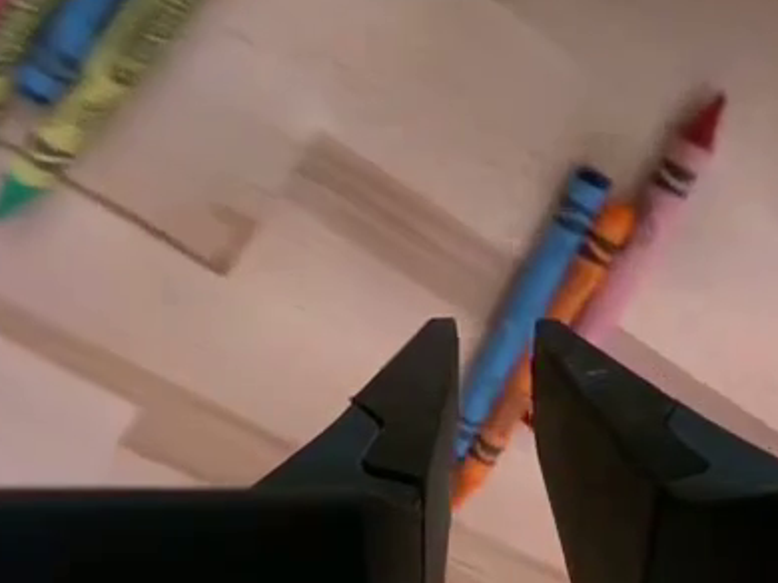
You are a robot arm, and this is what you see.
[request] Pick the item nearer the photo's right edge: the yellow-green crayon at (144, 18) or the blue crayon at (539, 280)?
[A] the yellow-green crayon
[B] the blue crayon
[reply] B
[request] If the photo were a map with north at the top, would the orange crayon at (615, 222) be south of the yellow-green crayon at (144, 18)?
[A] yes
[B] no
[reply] A
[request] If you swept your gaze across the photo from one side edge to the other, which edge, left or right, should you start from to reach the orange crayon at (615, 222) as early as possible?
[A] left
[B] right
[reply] B
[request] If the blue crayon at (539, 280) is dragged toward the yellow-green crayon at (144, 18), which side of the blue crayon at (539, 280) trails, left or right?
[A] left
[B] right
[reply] B
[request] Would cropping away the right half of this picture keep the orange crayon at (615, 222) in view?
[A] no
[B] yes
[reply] A
